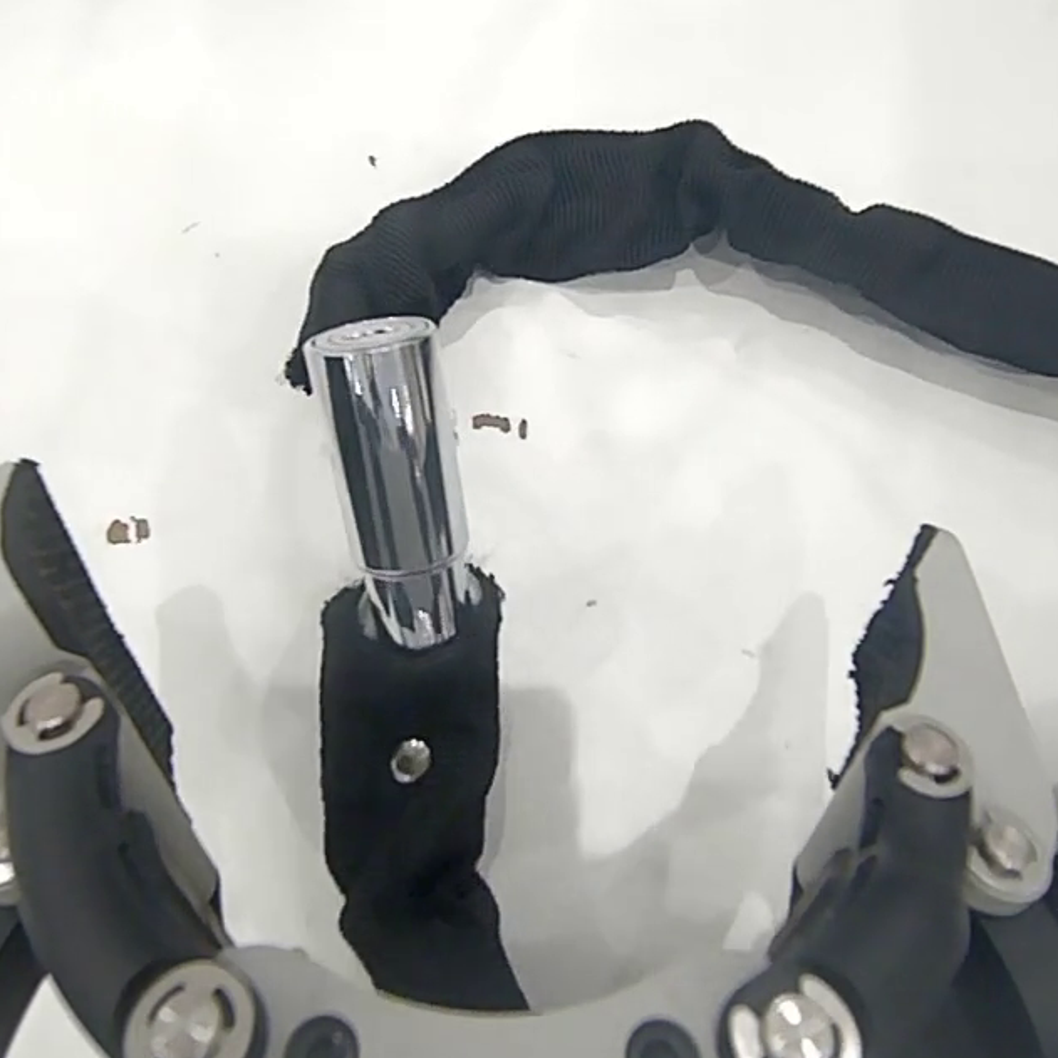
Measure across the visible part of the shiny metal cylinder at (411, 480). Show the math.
True size ≈ 1.7 cm
Opposite edges: (340, 493), (456, 473)
Size in the image = √((456 - 340)² + (493 - 473)²) = 118 px
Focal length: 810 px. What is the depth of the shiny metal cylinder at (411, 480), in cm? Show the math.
Depth = focal length · true size / size in the image = 810 · 1.7 / 118 = 11.7 cm
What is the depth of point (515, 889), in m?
0.140
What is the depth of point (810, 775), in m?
0.144
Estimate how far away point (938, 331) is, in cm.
16.3
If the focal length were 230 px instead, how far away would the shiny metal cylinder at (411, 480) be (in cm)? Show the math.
Depth = focal length · true size / size in the image = 230 · 1.7 / 118 = 3.3 cm
